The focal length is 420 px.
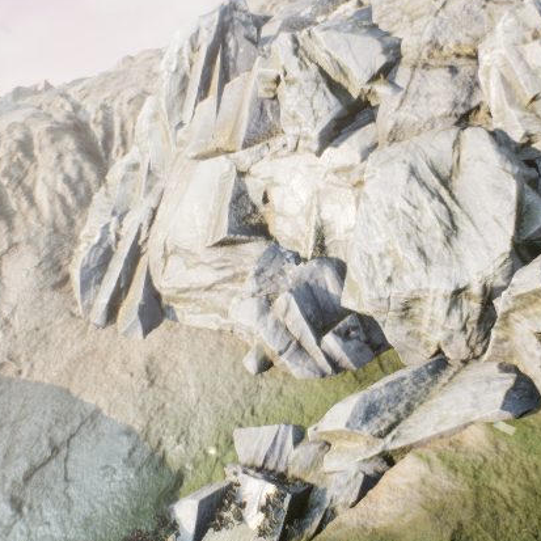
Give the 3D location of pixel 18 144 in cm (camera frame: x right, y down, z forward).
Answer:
(-1790, -903, 3026)

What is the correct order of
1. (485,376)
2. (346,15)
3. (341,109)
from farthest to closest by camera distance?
(346,15), (341,109), (485,376)

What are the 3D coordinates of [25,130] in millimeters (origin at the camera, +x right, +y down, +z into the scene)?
(-18767, -10830, 32533)

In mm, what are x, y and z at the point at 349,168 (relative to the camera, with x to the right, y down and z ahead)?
(2787, -3615, 14547)

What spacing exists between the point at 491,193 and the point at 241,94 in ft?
40.8

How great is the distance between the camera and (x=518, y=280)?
28.8 ft

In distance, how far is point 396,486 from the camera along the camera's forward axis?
8548 mm

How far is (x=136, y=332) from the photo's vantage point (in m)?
17.0

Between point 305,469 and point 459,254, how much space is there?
21.1 ft

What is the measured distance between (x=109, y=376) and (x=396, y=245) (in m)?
11.2

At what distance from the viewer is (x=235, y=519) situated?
32.0 ft

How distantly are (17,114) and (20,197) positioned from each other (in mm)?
17202

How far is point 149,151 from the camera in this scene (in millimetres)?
22778

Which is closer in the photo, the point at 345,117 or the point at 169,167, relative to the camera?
the point at 345,117

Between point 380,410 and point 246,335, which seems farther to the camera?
point 246,335

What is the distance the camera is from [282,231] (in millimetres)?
15350

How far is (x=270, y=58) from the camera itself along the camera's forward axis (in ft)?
60.7

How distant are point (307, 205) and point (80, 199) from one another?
1635 centimetres

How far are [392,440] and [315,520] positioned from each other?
2325 millimetres

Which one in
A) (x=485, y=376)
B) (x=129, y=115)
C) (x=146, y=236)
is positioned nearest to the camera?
(x=485, y=376)

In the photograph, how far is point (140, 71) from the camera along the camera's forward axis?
4147cm

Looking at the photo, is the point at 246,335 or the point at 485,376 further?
the point at 246,335

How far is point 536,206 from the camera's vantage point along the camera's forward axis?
10051 millimetres
